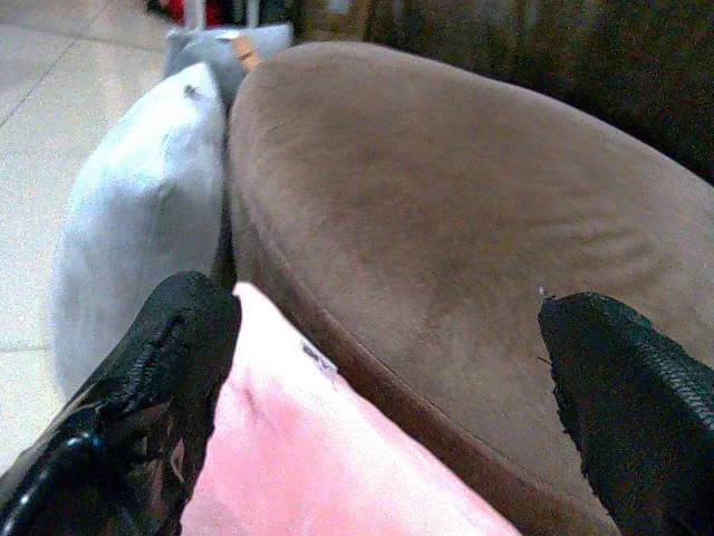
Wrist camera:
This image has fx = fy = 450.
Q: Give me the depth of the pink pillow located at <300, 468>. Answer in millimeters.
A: 212
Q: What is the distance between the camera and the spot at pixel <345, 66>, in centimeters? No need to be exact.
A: 49
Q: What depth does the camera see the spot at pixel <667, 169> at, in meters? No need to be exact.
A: 0.49
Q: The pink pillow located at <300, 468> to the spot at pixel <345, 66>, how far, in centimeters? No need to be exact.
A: 41
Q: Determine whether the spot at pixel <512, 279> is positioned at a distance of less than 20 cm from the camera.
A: no
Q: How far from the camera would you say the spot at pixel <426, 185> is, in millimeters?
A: 326
